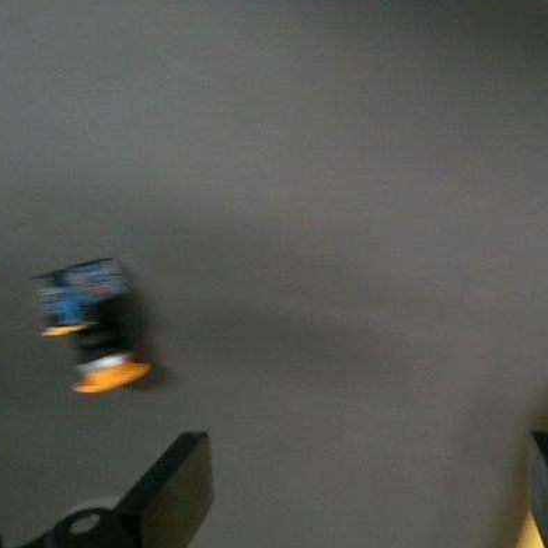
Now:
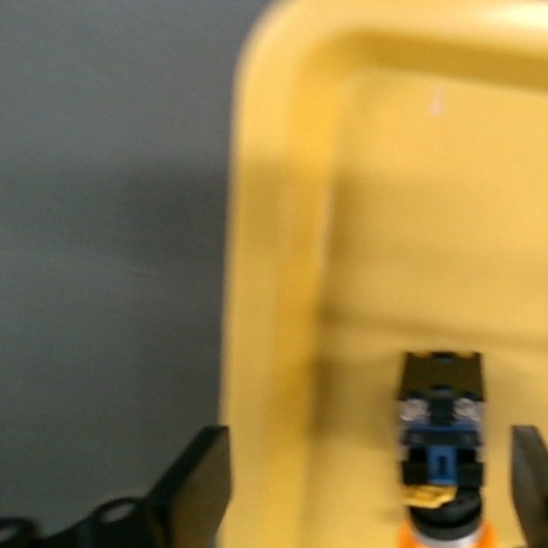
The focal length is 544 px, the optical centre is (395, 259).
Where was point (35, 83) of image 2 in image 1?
[418, 368]
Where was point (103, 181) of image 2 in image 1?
[441, 423]
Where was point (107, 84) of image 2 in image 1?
[460, 375]
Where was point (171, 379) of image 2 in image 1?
[449, 537]
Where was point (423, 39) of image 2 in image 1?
out of view
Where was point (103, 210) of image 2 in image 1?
[436, 438]
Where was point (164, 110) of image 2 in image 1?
[490, 392]
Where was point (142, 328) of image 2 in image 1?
[439, 506]
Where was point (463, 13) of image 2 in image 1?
out of view
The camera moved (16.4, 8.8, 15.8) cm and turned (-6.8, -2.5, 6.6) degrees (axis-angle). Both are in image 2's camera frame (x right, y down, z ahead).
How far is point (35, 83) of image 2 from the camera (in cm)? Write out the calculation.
Same point in image 1: (418, 368)
Lens distortion: small
With the camera's turn undone = (418, 368) rotated by (6.8, 2.5, -6.6) degrees = (450, 298)
Parallax in x = 450 − 35 = 415 px
Pixels from centre = 450 − 395 = 55 px
Depth = (focal length × move right − pixels from centre × move ahead) / parallax = (544 × 16.4 − 55 × 15.8) / 415 = (8921.6 − 869) / 415 = 8052.6 / 415 = 19.4 cm
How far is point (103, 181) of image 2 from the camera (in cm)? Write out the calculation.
Same point in image 1: (441, 423)
Lens distortion: small
With the camera's turn undone = (441, 423) rotated by (6.8, 2.5, -6.6) degrees = (478, 348)
Parallax in x = 478 − 103 = 375 px
Pixels from centre = 478 − 395 = 83 px
Depth = (focal length × move right − pixels from centre × move ahead) / parallax = (544 × 16.4 − 83 × 15.8) / 375 = (8921.6 − 1311.4) / 375 = 7610.2 / 375 = 20.3 cm
